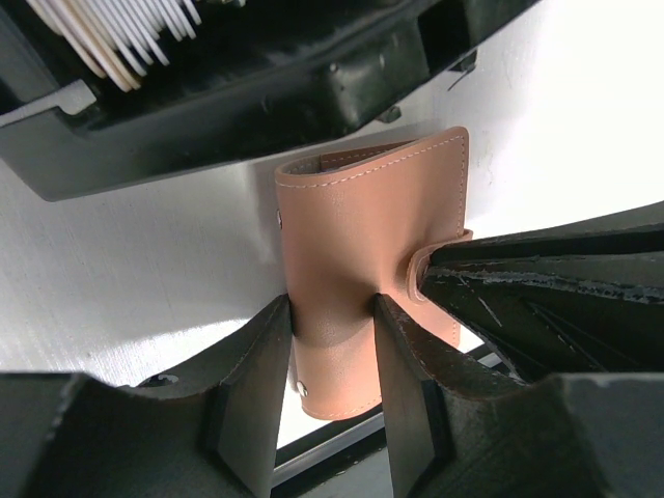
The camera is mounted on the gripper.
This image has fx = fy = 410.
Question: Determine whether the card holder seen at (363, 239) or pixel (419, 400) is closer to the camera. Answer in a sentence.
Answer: That's pixel (419, 400).

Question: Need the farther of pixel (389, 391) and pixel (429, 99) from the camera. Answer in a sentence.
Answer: Pixel (429, 99) is more distant.

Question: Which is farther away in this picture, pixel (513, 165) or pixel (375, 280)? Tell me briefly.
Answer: Farther: pixel (513, 165)

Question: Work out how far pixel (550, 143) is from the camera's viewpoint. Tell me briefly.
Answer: About 18.5 cm.

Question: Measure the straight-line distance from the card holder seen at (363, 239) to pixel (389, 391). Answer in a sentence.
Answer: It's about 4.8 cm.

